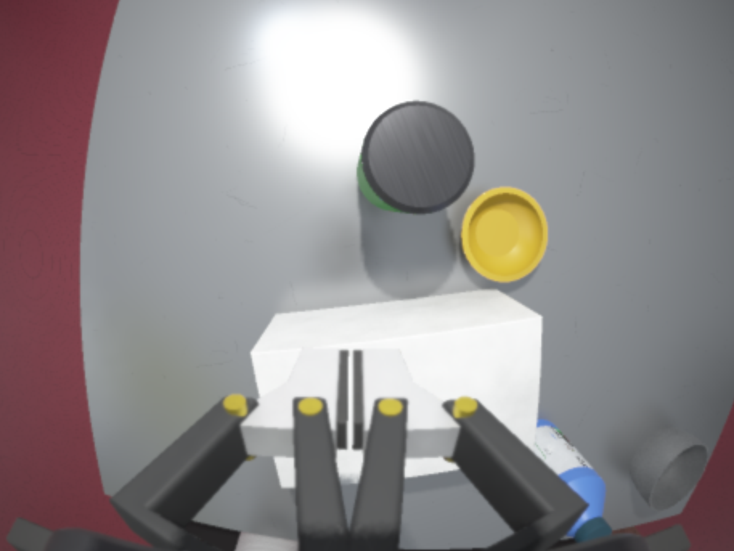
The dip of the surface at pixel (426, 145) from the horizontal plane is 0 degrees.
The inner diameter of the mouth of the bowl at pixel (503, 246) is 3 in.
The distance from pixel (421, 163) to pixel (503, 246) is 6 in.
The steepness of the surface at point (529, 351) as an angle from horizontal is 0 degrees.
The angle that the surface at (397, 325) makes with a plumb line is 0 degrees.
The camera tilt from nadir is 10 degrees.
